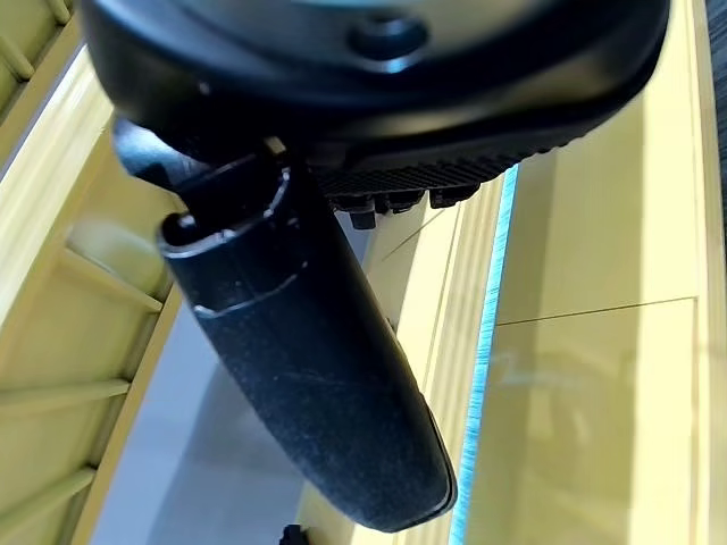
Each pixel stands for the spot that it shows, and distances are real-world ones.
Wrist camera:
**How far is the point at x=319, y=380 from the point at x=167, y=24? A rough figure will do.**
70 millimetres

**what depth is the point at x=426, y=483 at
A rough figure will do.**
101 millimetres

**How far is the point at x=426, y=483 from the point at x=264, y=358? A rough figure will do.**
63 millimetres

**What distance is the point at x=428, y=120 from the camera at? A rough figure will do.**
58 millimetres

